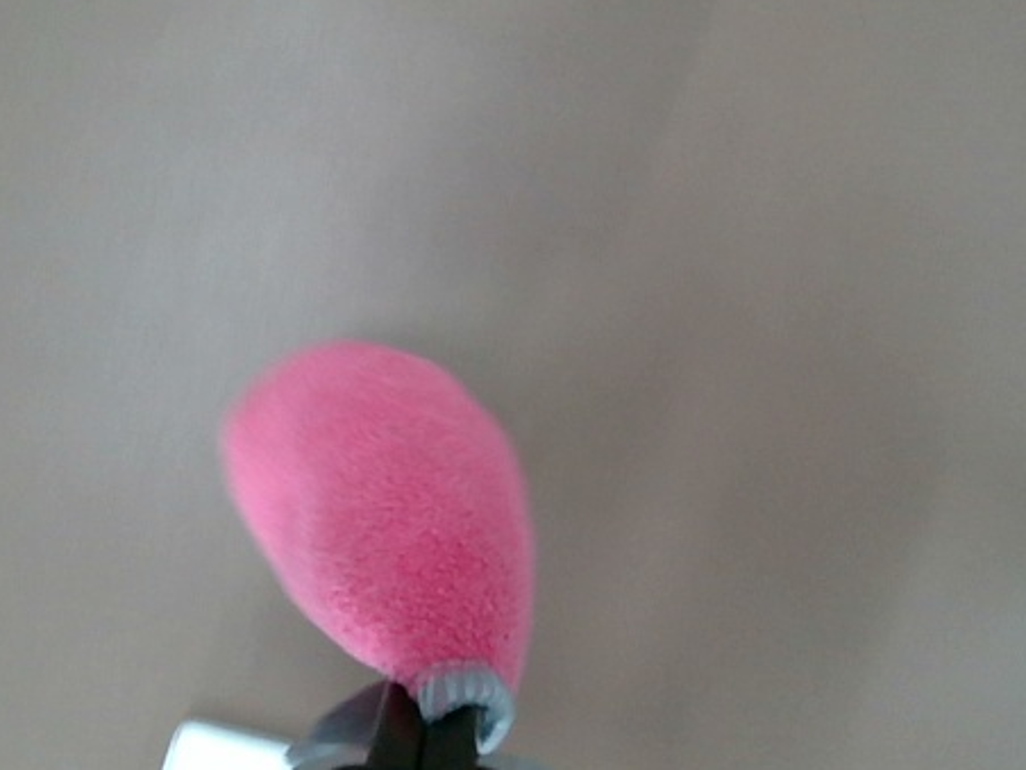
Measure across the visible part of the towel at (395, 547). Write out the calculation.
True span ≈ 5.3 cm
Edges: (312, 624), (509, 442)
Apparent span = √((509 - 312)² + (624 - 442)²) = 268 px
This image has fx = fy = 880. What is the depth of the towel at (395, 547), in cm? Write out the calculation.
Depth = focal length × true span / apparent span = 880 × 5.3 / 268 = 17.4 cm
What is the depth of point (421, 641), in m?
0.15
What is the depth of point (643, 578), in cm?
49.6
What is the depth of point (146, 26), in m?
0.44
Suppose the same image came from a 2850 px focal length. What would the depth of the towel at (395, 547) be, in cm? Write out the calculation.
Depth = focal length × true span / apparent span = 2850 × 5.3 / 268 = 56.4 cm
